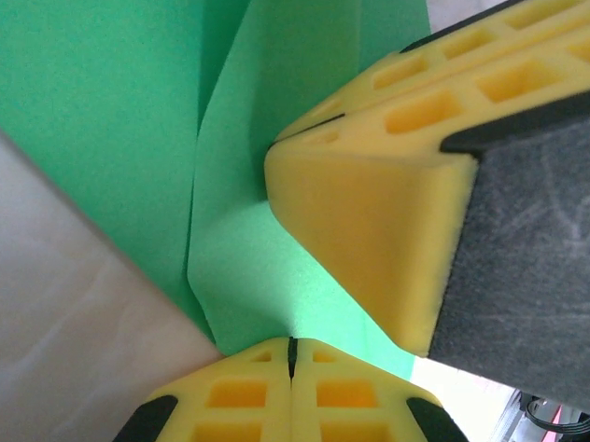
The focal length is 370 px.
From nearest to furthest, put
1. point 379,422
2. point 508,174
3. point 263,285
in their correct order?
point 508,174
point 379,422
point 263,285

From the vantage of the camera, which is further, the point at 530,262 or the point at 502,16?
the point at 502,16

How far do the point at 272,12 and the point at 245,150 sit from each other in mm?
24

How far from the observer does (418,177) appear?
0.04 m

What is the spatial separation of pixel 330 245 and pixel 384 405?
0.03m

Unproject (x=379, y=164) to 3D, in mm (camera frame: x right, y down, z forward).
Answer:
(10, -7, 45)

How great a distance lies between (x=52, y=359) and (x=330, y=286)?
6.1 cm

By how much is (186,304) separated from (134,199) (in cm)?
2.4

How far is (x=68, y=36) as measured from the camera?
46 millimetres

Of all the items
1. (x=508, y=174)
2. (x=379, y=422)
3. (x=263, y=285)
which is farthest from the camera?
(x=263, y=285)

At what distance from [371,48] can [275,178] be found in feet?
0.13

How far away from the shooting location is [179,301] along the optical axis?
0.07 m

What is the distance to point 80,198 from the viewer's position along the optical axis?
5.2 cm

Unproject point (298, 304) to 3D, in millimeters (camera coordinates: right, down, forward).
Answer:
(1, 20, 89)

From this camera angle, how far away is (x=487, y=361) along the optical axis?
0.175ft

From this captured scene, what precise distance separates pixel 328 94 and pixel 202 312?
5.1 cm

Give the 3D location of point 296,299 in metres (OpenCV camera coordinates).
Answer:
(0.000, 0.019, 0.088)

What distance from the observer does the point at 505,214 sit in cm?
4.0

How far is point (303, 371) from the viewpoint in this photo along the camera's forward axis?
73 mm

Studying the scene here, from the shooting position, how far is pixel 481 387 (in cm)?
23.3

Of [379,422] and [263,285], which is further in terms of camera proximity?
[263,285]

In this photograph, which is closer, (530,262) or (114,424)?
(530,262)

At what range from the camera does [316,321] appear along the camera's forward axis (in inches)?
3.75
